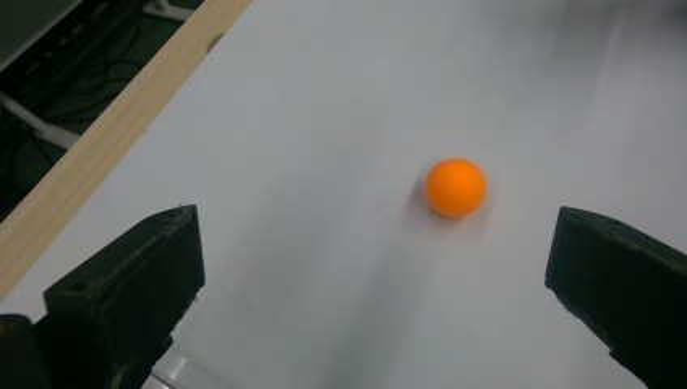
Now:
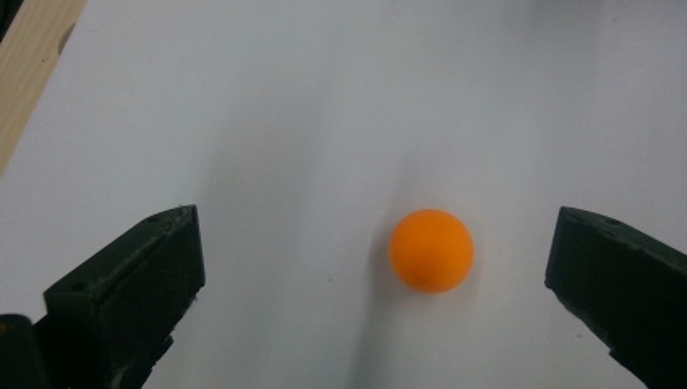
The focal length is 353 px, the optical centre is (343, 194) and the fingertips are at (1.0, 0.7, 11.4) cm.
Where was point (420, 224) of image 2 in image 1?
[448, 168]
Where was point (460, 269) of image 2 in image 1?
[475, 201]
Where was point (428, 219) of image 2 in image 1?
[455, 165]
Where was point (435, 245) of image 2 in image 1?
[457, 183]
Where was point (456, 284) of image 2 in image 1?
[471, 211]
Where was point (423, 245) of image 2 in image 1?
[450, 179]
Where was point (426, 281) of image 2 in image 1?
[449, 209]
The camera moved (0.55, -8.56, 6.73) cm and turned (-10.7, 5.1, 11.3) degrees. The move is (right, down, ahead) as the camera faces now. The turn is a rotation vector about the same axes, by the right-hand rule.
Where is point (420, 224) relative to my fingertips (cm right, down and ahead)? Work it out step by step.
In image 1: (448, 168)
Lens distortion: small
Corrected for the turn = (448, 168) rotated by (10.7, -5.1, -11.3) degrees = (404, 84)
Parallax in y = 84 - 224 = -140 px
Pixels from centre = 84 - 194 = -110 px
Depth = (focal length * move down - pixels from centre * move ahead) / parallax = (353 * (-8.56) - (-110) * 6.73) / (-140) = (-3021.68 - (-740.3)) / (-140) = -2281.38 / (-140) = 16.3 cm
Right of the camera = (x - centre x) * depth / focal length = (420 - 343) * 16.3 / 353 = 3.6 cm
Down from the camera = (y - centre y) * depth / focal length = (224 - 194) * 16.3 / 353 = 1.4 cm
From the fingertips = (right, down, depth) - fingertips = (3.6, 1.4, 16.3) - (1.0, 0.7, 11.4) = (2.6, 0.7, 4.9) cm
Between the fingers? no
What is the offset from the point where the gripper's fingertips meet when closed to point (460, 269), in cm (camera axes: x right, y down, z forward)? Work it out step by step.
In image 1: (475, 201)
Lens distortion: small
Corrected for the turn = (475, 201) rotated by (10.7, -5.1, -11.3) degrees = (435, 113)
Parallax in y = 113 - 269 = -156 px
Pixels from centre = 113 - 194 = -81 px
Depth = (focal length * move down - pixels from centre * move ahead) / parallax = (353 * (-8.56) - (-81) * 6.73) / (-156) = (-3021.68 - (-545.13)) / (-156) = -2476.55 / (-156) = 15.9 cm
Right of the camera = (x - centre x) * depth / focal length = (460 - 343) * 15.9 / 353 = 5.3 cm
Down from the camera = (y - centre y) * depth / focal length = (269 - 194) * 15.9 / 353 = 3.4 cm
From the fingertips = (right, down, depth) - fingertips = (5.3, 3.4, 15.9) - (1.0, 0.7, 11.4) = (4.3, 2.7, 4.5) cm
Between the fingers? no
